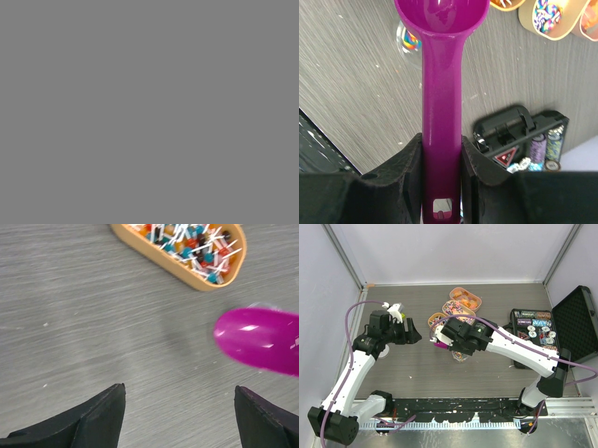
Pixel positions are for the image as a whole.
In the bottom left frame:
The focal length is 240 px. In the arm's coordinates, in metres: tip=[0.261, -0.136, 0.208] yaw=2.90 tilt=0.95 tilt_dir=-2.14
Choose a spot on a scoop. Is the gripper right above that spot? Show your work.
Scoop: pixel (282, 343)
Spot straight below the gripper: (120, 374)
Offset right in the picture ~ 0.126 m
Offset up in the picture ~ 0.035 m
Picture right, in the arm's axes = (cos(yaw), sin(yaw)) = (cos(2.90), sin(2.90)) = (-0.971, 0.239)
Picture up, in the arm's axes = (-sin(yaw), cos(yaw)) = (-0.239, -0.971)
Move = offset right * picture right + offset up * picture up = 0.126 * (-0.971, 0.239) + 0.035 * (-0.239, -0.971) = (-0.131, -0.004) m
Target = tip + move = (0.261, -0.136) + (-0.131, -0.004) = (0.130, -0.140) m
Length of the move = sqrt((-0.131)**2 + (-0.004)**2) = 0.131 m
Lined up (within 0.02 m)? 0.131 >= 0.02, so no
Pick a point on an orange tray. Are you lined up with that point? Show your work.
Orange tray: pixel (200, 280)
Spot straight below the gripper: (120, 374)
Offset right in the picture ~ 0.097 m
Offset up in the picture ~ 0.126 m
Picture right, in the arm's axes = (cos(yaw), sin(yaw)) = (cos(2.90), sin(2.90)) = (-0.971, 0.239)
Picture up, in the arm's axes = (-sin(yaw), cos(yaw)) = (-0.239, -0.971)
Move = offset right * picture right + offset up * picture up = 0.097 * (-0.971, 0.239) + 0.126 * (-0.239, -0.971) = (-0.124, -0.099) m
Target = tip + move = (0.261, -0.136) + (-0.124, -0.099) = (0.137, -0.235) m
Length of the move = sqrt((-0.124)**2 + (-0.099)**2) = 0.159 m
Lined up (within 0.02 m)? 0.159 >= 0.02, so no
